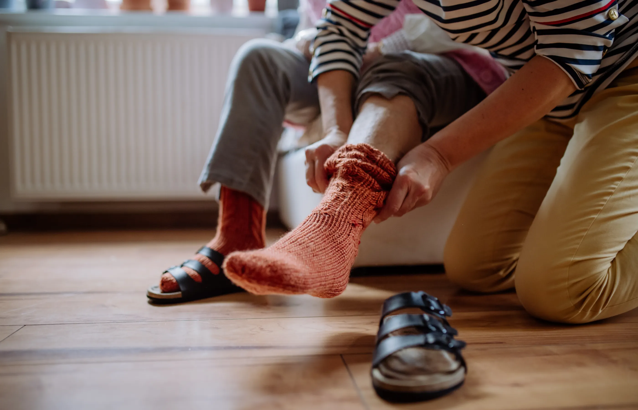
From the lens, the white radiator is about 210.3 centimetres away.
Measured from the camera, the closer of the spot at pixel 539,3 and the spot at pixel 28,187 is the spot at pixel 539,3.
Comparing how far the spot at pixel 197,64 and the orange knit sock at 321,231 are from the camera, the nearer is the orange knit sock at 321,231.
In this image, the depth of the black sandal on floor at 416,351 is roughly 83.4 centimetres.
